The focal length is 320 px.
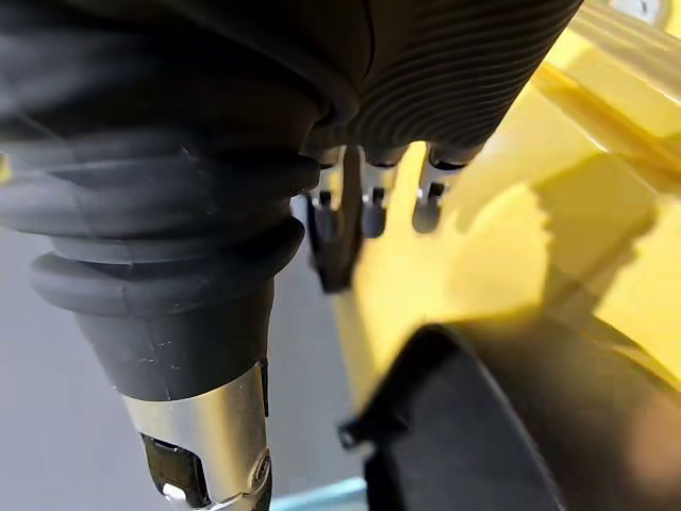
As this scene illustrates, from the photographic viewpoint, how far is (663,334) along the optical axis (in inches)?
5.85

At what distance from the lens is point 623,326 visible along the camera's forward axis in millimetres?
164

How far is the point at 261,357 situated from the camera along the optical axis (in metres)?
0.09

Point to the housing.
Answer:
(478, 427)

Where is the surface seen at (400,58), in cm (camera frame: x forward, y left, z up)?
(6.8, -1.4, 4.4)

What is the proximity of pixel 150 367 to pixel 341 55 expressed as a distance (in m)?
0.07

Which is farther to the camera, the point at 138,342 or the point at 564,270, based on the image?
the point at 564,270

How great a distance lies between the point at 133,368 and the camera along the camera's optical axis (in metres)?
0.07

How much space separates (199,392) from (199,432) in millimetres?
14

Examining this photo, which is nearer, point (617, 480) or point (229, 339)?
point (229, 339)

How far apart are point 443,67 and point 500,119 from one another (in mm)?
35

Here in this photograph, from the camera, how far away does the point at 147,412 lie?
0.251 feet

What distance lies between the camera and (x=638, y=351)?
156 mm

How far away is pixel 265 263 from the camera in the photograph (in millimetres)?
65

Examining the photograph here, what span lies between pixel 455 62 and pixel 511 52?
0.01 metres

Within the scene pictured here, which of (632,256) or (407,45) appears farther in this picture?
(632,256)

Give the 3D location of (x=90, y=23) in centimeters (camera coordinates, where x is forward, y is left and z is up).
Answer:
(3.7, 2.8, 2.8)

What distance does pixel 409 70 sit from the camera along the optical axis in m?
0.07
